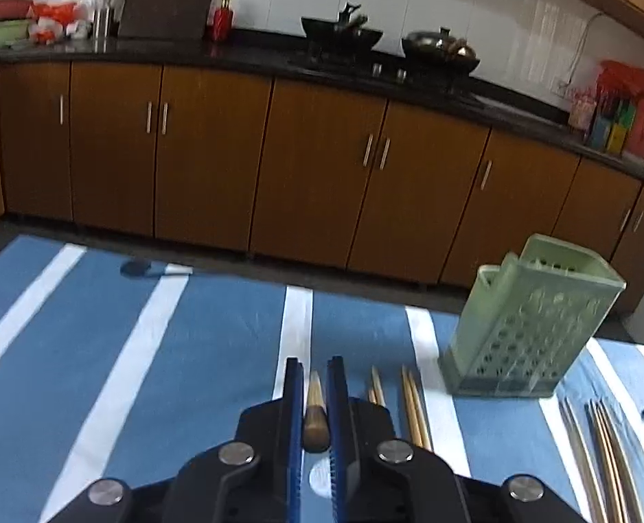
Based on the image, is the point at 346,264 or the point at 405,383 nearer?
the point at 405,383

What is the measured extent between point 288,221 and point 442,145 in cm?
60.5

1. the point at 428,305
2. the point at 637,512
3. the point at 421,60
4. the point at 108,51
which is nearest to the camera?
the point at 637,512

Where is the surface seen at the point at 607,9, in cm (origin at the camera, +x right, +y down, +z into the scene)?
(137.1, -121.4, 140.2)

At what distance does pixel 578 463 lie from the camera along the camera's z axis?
29.8 cm

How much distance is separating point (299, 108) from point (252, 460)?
1.33 m

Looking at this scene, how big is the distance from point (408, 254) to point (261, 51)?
96.6 cm

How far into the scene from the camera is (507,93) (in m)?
1.75

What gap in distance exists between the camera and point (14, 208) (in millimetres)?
1471

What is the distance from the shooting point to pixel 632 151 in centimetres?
152.2

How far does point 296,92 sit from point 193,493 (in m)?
1.34

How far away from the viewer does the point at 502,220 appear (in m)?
1.49

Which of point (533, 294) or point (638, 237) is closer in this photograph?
point (533, 294)

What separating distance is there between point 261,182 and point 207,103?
332 millimetres

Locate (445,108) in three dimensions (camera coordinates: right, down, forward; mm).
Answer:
(408, -505, 1283)

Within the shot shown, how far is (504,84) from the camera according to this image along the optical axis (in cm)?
173.6

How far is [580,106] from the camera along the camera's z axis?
167.0 cm

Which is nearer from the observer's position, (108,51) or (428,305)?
(108,51)

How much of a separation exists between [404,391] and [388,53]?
65.81 inches

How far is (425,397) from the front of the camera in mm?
346

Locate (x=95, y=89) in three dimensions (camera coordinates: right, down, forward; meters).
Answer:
(-0.786, -0.604, 1.232)

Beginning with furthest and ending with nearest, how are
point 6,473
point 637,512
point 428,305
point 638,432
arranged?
point 428,305 → point 638,432 → point 637,512 → point 6,473

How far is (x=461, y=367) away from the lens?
13.74 inches
